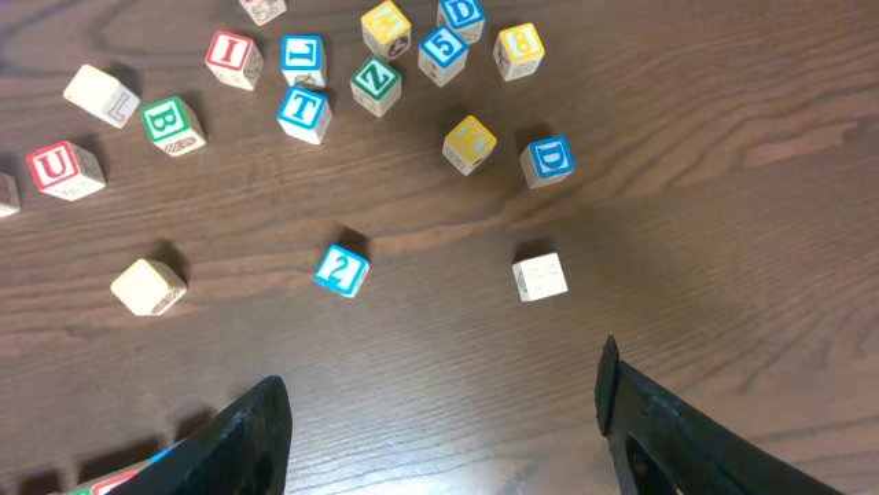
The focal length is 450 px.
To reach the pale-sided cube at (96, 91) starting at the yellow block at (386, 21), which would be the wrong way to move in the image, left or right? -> Right
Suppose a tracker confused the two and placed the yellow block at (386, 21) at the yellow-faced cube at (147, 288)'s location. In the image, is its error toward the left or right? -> Left
